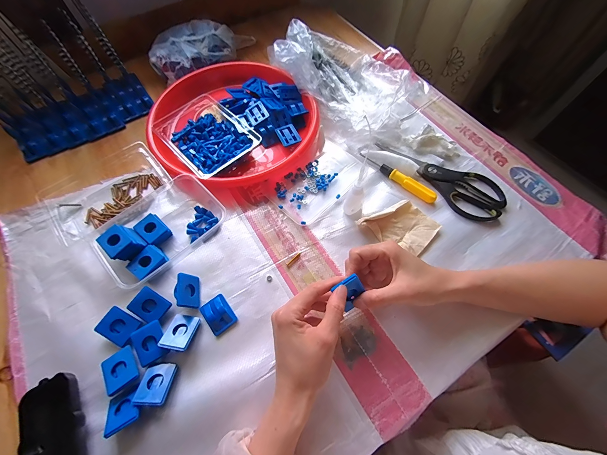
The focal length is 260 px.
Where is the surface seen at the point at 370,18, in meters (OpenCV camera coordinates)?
(0.246, -0.770, 0.956)

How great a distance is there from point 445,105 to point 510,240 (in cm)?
29.9

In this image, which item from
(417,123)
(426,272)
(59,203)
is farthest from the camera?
(417,123)

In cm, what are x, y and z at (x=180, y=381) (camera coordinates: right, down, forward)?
(-14.8, 18.5, 31.2)

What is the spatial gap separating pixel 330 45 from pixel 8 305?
2.312 feet

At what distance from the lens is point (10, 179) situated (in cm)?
45.3

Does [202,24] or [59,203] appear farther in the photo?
[202,24]

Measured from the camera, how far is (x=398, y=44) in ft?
3.475

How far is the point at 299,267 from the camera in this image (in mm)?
375

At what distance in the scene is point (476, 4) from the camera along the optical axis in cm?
99.3

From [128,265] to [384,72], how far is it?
540 mm

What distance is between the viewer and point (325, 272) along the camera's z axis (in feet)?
1.218

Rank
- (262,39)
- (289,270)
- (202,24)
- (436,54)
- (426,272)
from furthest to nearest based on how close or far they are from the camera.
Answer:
(436,54), (262,39), (202,24), (289,270), (426,272)

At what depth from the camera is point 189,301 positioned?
0.339m

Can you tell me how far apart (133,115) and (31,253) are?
0.983 feet

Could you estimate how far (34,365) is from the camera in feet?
1.042

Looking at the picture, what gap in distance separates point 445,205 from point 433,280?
0.577 feet

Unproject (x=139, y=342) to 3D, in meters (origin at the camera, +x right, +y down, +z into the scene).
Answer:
(-0.201, 0.141, 0.319)

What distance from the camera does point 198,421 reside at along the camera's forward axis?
29.5cm

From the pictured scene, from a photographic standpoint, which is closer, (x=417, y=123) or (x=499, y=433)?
(x=499, y=433)

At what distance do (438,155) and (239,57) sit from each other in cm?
49.6

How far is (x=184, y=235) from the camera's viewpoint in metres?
0.400

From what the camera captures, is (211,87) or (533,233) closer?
(533,233)
